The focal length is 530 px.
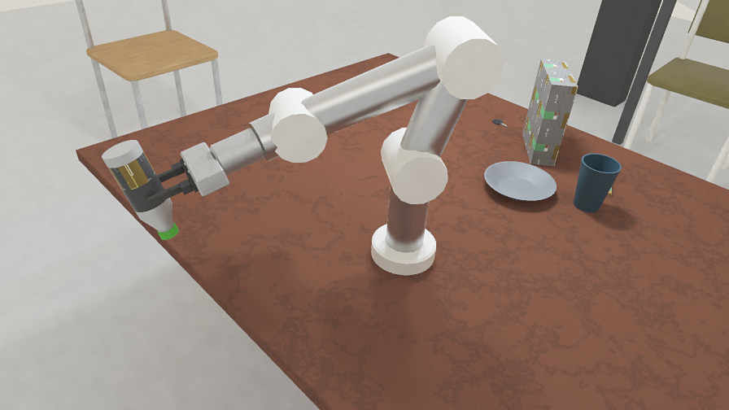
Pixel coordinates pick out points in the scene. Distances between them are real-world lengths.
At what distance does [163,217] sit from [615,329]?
2.426 feet

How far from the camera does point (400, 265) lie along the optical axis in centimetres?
91.9

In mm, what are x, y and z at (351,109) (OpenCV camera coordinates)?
(-19, -146, 808)

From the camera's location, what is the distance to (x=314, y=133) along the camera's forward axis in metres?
0.839

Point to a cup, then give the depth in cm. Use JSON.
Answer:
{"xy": [595, 181], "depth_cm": 106.5}

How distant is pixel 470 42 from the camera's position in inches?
27.83

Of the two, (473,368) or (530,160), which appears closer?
(473,368)

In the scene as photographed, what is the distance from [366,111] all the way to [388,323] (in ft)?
1.103

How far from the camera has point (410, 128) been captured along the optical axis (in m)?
0.818

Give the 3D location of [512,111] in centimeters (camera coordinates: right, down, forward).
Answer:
(41.8, -26.6, 150.0)

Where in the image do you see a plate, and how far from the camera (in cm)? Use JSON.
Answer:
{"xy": [520, 181], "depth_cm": 119.7}

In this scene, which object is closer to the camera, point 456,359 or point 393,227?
point 456,359

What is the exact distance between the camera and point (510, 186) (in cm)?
117.7

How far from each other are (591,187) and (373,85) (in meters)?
0.552

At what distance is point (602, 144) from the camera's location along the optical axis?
1.364 m

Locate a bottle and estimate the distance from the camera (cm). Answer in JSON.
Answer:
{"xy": [141, 185], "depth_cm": 77.7}

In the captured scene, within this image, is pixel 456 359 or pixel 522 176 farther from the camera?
pixel 522 176

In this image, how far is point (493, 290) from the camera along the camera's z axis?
0.916m

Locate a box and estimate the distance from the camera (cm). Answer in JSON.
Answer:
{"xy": [548, 111], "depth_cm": 118.4}

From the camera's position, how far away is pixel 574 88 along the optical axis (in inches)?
45.13

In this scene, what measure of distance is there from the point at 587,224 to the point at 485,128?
428 millimetres
